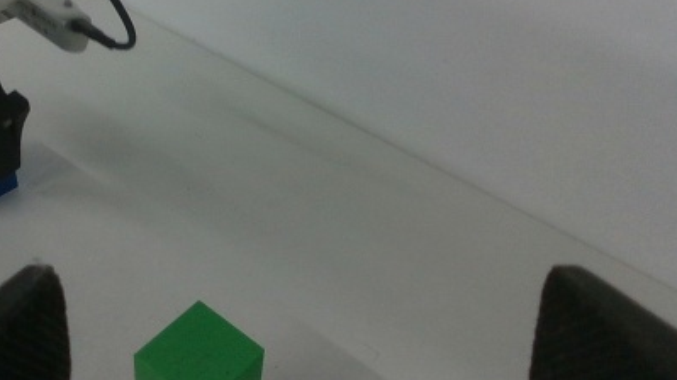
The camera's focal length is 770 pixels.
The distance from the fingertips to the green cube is 30.2 cm.
